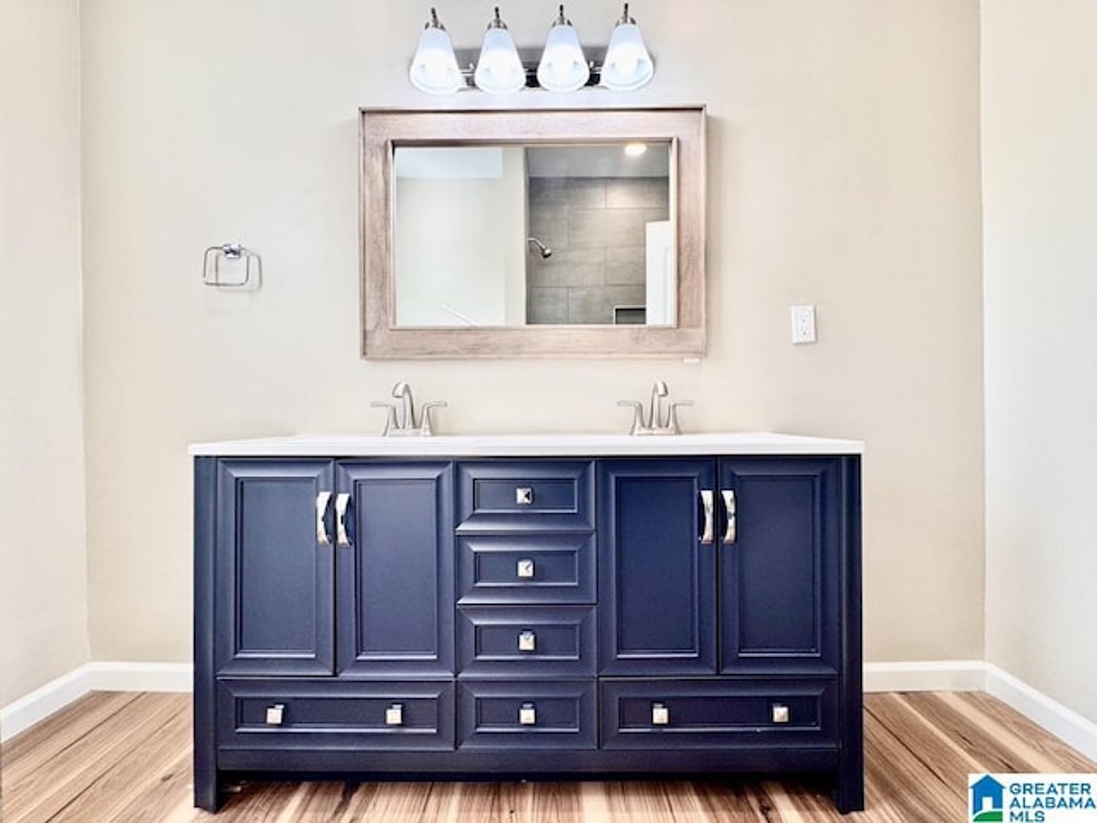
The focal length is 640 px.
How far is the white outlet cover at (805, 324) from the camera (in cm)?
207.0
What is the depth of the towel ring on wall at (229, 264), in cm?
209.6
